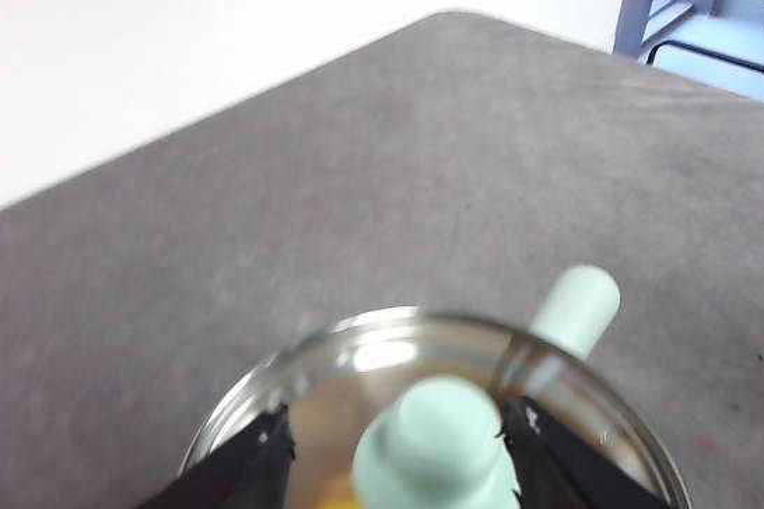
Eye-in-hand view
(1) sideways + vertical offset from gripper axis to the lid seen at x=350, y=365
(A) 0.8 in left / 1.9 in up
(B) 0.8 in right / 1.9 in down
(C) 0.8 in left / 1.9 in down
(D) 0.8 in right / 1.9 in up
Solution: (C) 0.8 in left / 1.9 in down
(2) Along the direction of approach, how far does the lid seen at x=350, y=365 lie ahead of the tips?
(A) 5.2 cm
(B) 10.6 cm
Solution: (B) 10.6 cm
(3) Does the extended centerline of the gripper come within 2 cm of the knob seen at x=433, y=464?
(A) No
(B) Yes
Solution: (A) No
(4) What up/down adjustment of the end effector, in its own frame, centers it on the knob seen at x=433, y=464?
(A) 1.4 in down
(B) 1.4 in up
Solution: (A) 1.4 in down
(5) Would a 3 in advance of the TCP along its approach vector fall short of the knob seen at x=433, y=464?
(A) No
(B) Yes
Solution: (A) No
